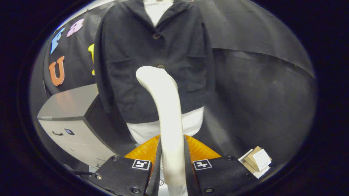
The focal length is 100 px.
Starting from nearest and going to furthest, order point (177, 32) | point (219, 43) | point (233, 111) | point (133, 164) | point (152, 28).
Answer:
point (133, 164), point (152, 28), point (177, 32), point (219, 43), point (233, 111)

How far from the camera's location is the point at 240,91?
50.1cm

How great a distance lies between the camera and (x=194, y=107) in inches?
14.60

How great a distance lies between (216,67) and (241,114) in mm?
411

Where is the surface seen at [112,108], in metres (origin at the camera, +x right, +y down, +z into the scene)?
(-0.242, 0.046, 0.318)

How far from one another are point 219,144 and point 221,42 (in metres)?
0.986

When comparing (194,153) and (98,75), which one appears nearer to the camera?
(194,153)

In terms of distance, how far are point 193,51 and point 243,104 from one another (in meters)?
0.486

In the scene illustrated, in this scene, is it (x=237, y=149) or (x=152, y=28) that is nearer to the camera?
(x=152, y=28)

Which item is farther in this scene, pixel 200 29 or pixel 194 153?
pixel 200 29

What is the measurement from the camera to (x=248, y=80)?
0.423 m

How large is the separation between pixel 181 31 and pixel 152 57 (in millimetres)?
146

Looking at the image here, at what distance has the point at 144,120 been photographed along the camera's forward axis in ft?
1.039

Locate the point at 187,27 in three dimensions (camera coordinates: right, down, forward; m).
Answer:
(0.047, -0.282, 0.245)

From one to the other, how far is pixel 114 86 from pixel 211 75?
1.197ft

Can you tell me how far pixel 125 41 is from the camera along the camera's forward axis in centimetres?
20.5

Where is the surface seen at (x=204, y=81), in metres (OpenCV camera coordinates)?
(0.111, -0.071, 0.346)

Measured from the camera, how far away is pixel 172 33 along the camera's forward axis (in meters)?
0.240

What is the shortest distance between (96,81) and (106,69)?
5.9 centimetres

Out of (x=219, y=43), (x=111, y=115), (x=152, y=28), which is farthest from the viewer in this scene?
(x=219, y=43)

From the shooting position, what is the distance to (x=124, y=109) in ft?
0.934

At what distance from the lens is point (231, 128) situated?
2.066ft

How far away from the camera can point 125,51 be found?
219mm
